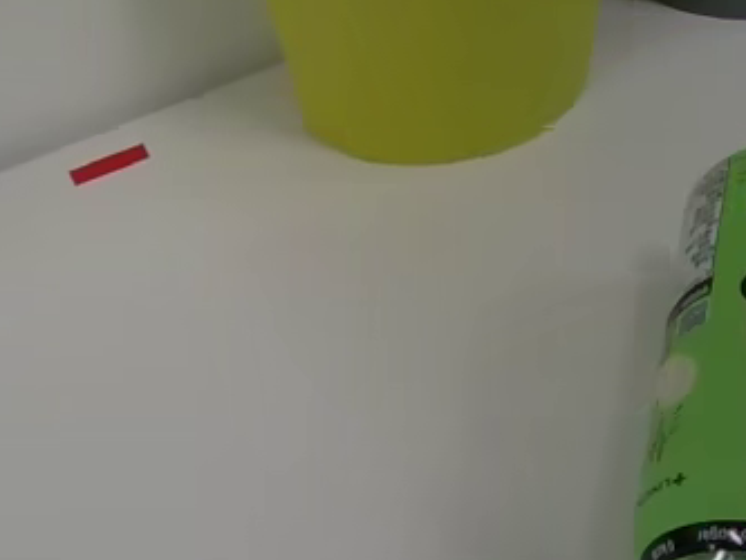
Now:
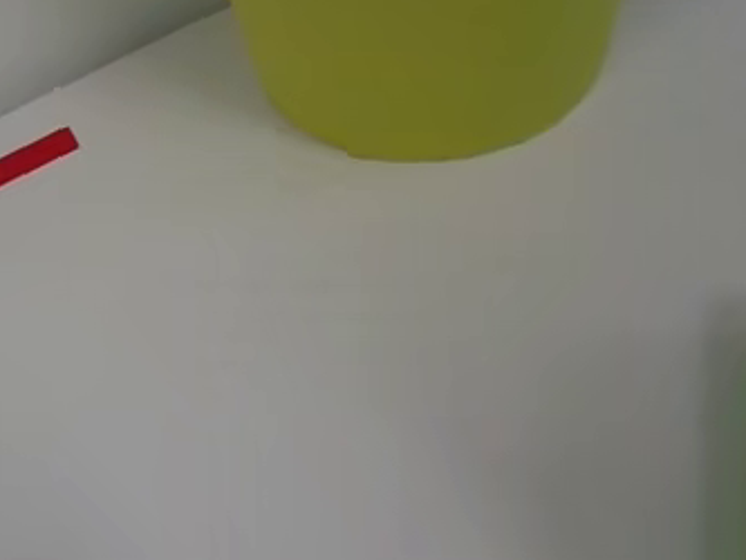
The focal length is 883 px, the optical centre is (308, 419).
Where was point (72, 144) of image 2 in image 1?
[144, 155]
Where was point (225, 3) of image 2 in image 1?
[277, 60]
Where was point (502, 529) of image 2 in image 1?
[453, 409]
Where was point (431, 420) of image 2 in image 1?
[405, 336]
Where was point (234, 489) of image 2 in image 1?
[241, 384]
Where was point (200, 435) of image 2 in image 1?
[219, 349]
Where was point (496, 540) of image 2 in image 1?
[446, 417]
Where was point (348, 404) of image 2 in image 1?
[340, 327]
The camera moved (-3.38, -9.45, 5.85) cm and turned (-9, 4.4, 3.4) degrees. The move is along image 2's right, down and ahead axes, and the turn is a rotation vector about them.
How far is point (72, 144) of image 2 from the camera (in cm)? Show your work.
Match in image 1: (144, 155)
Lens distortion: small
Corrected for the turn = (144, 155) rotated by (9, -4.4, -3.4) degrees = (39, 2)
Parallax in y = 2 - 144 = -142 px
Pixels from centre = 2 - 419 = -417 px
Depth = (focal length × move down - pixels from centre × move ahead) / parallax = (883 × (-9.45) - (-417) × 5.85) / (-142) = (-8344.35 - (-2439.45)) / (-142) = -5904.9 / (-142) = 41.6 cm
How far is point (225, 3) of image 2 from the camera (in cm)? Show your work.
Match in image 1: (277, 60)
Lens distortion: small
Corrected for the turn = (277, 60) rotated by (9, -4.4, -3.4) degrees = (176, -113)
Parallax in y = -113 - 3 = -116 px
Pixels from centre = -113 - 419 = -532 px
Depth = (focal length × move down - pixels from centre × move ahead) / parallax = (883 × (-9.45) - (-532) × 5.85) / (-116) = (-8344.35 - (-3112.2)) / (-116) = -5232.15 / (-116) = 45.1 cm
